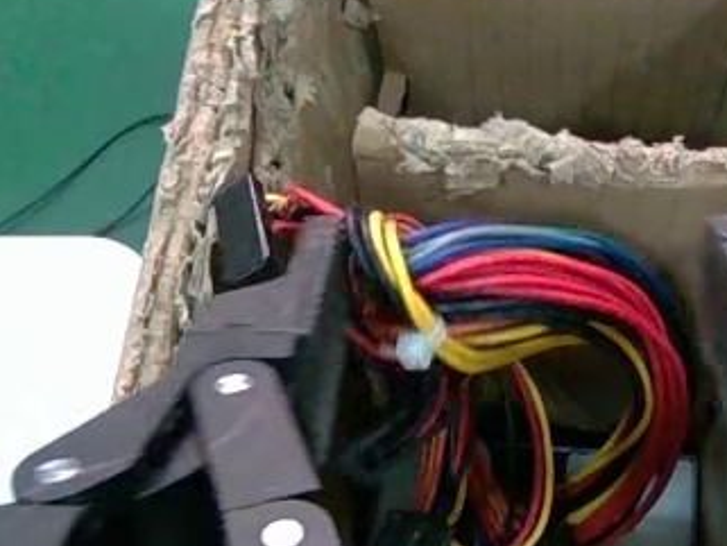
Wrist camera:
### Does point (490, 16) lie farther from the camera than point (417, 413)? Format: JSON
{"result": true}

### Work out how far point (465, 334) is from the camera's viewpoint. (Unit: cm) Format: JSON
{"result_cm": 17.3}

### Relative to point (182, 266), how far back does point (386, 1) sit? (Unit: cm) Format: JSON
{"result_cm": 4.4}

